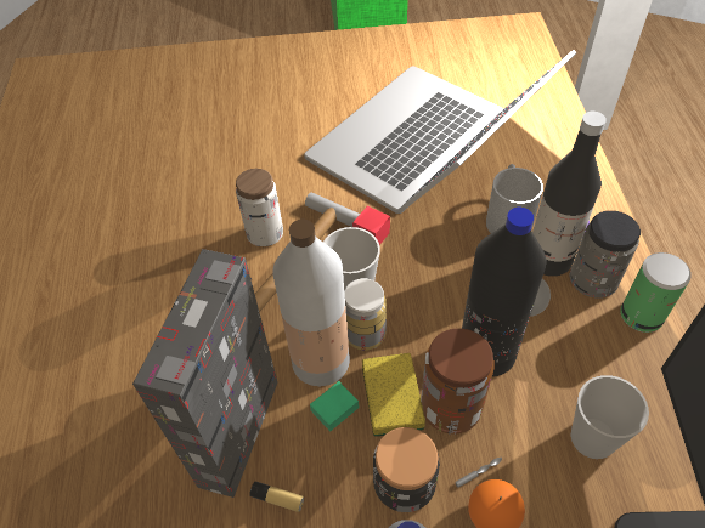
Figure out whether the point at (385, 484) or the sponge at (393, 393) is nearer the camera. The point at (385, 484) sits closer.
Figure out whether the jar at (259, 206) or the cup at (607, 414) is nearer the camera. The cup sits closer.
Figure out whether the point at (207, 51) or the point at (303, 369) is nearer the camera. The point at (303, 369) sits closer.
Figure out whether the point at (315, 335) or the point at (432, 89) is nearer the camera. The point at (315, 335) sits closer.
